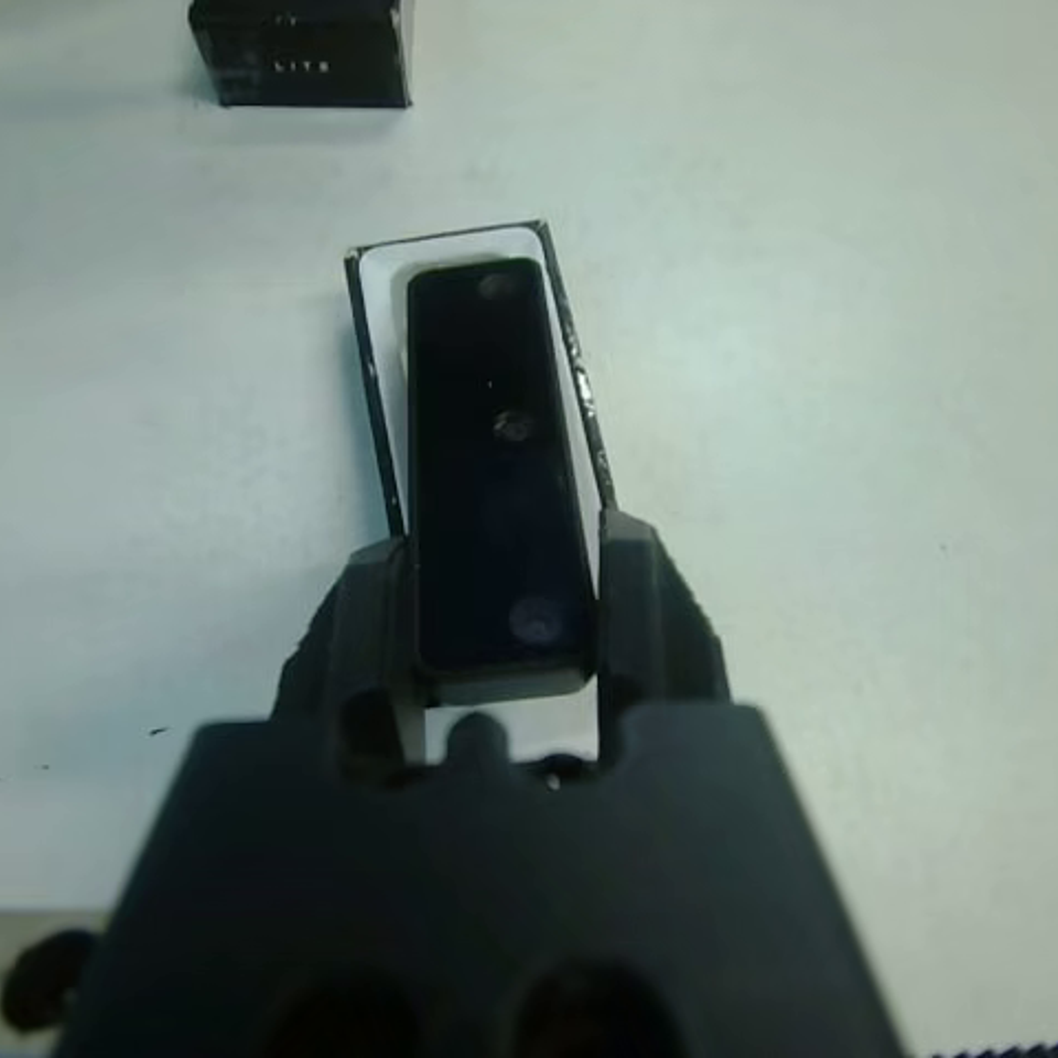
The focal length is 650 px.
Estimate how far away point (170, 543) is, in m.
0.159
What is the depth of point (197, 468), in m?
0.163
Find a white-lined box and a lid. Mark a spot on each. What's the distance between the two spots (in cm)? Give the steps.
White-lined box: pixel (389, 360), depth ≈ 14.6 cm
Lid: pixel (300, 51), depth ≈ 17.1 cm
Gap across the image ≈ 9.4 cm
Depth gap = 17.1 - 14.6 = 2.5 cm
Straight-line distance = sqrt(gap across the image^2 + depth gap^2) = sqrt(9.4^2 + 2.5^2) = 9.7 cm
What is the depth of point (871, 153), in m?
0.191
